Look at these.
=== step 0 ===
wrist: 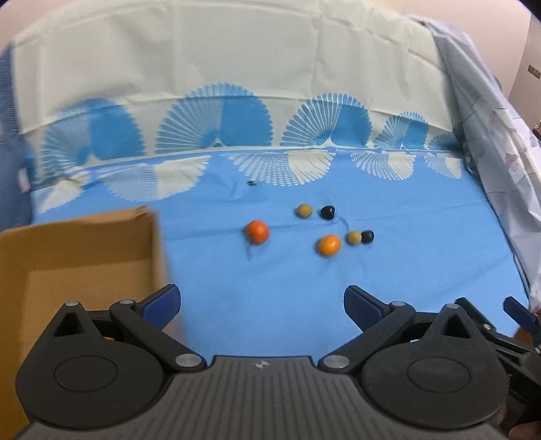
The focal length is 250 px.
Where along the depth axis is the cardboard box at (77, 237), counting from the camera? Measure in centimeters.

roughly 27.8 cm

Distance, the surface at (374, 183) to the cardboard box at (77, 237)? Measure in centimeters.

roughly 61.2 cm

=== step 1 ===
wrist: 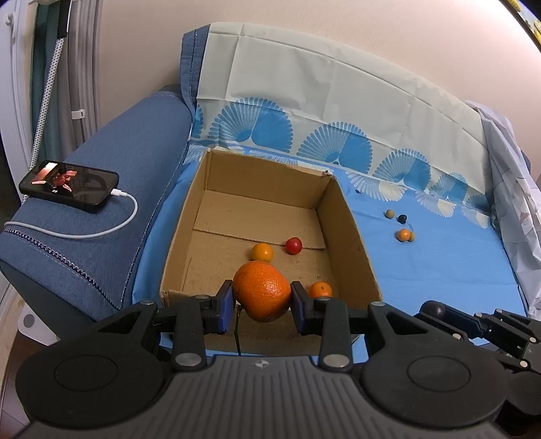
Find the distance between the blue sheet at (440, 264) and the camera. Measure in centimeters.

roughly 58.4 cm

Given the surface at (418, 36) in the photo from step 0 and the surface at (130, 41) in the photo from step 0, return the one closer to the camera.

the surface at (130, 41) in the photo from step 0

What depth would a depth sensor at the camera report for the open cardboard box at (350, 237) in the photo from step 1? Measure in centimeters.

roughly 42.3 cm

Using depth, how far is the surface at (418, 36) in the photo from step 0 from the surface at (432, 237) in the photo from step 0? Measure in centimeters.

roughly 60.1 cm

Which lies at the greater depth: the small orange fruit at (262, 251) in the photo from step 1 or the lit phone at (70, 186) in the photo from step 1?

the small orange fruit

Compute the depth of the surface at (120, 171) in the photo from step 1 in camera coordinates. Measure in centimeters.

roughly 34.9 cm

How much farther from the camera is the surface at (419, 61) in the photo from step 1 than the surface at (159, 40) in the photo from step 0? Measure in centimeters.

33.9 cm

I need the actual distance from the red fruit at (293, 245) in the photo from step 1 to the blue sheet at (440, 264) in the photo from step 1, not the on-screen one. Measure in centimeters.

roughly 46.8 cm

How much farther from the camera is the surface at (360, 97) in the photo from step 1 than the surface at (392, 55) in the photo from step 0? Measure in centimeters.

19.4 cm

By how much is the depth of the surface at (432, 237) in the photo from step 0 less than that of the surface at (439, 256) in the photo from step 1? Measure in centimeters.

12.8 cm

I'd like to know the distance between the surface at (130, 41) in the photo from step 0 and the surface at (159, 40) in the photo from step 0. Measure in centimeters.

roughly 6.1 cm

